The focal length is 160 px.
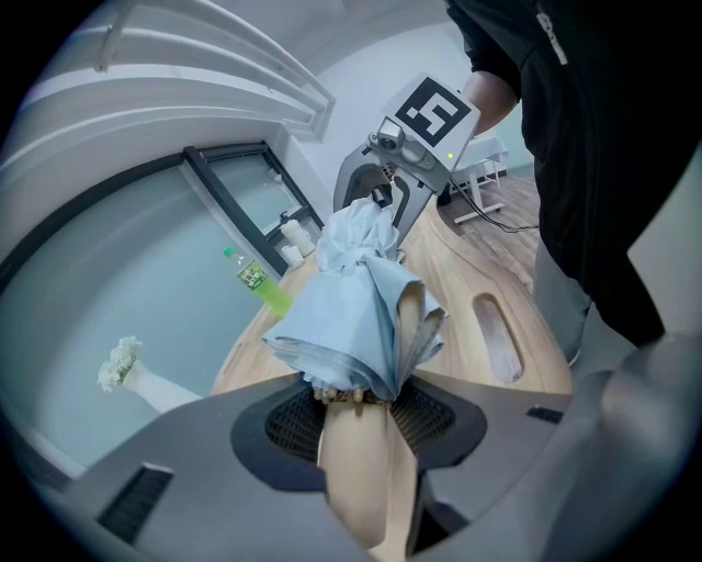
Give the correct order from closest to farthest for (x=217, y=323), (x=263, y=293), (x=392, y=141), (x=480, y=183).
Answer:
1. (x=392, y=141)
2. (x=263, y=293)
3. (x=217, y=323)
4. (x=480, y=183)

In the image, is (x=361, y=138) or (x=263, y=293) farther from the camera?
(x=361, y=138)

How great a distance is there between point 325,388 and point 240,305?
3.469 ft

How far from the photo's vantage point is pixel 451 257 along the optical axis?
0.909 feet

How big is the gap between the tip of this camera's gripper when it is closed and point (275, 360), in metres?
0.311

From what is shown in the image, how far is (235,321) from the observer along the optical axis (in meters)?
0.830

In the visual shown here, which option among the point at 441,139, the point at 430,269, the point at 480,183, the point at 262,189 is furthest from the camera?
the point at 480,183

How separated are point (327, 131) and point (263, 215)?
1.740 m

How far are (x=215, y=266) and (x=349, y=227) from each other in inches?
40.92

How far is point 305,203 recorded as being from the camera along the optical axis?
5.436 ft

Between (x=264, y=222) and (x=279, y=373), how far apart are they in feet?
4.221

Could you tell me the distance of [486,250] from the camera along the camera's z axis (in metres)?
1.102

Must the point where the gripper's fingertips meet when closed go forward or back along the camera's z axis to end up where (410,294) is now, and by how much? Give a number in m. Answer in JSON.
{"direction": "back", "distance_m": 0.021}

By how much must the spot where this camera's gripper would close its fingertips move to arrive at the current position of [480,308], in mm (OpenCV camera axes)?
(163, -19, 78)

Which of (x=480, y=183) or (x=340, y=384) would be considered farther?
(x=480, y=183)

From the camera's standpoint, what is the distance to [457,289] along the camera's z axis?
22.4cm

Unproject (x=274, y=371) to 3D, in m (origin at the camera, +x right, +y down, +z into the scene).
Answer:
(-0.166, 0.188, 0.307)

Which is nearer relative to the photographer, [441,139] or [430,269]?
[441,139]

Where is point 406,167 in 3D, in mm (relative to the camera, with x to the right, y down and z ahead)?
(60, -131, 159)

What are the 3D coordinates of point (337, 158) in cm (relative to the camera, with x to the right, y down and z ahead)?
(-23.2, -182.2, 207.4)

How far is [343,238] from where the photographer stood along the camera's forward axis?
0.501 feet

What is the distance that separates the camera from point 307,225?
65.79 inches

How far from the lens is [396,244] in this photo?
6.82 inches

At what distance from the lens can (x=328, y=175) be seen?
172.9cm

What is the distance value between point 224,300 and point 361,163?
1.014 m

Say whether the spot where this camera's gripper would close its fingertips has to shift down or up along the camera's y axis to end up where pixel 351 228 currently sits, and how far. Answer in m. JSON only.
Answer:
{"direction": "up", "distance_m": 0.105}

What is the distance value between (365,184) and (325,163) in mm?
2155
